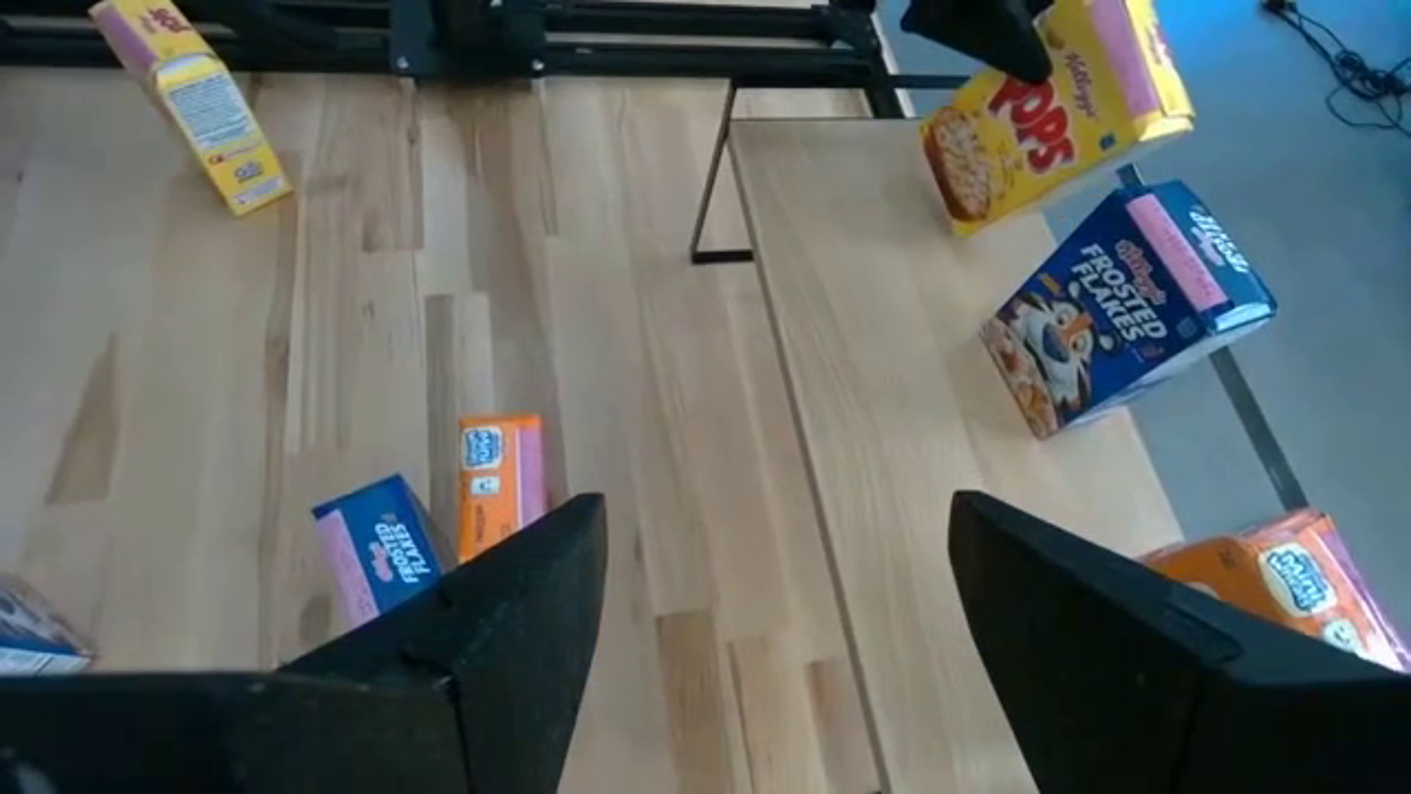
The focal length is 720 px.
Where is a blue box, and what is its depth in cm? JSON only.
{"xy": [1143, 296], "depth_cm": 30.5}
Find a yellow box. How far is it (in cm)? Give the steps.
Pixel: (159, 45)
Endpoints: (169, 115), (227, 72)
Apparent size = √((227 - 169)² + (115 - 72)²) = 72 px
True size ≈ 4.4 cm
Distance = focal length · true size / apparent size = 720 · 4.4 / 72 = 44.0 cm
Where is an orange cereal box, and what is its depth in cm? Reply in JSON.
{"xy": [1282, 572], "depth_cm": 23.9}
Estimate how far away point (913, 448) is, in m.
0.373
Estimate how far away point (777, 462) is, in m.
0.517
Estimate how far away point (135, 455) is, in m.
0.439
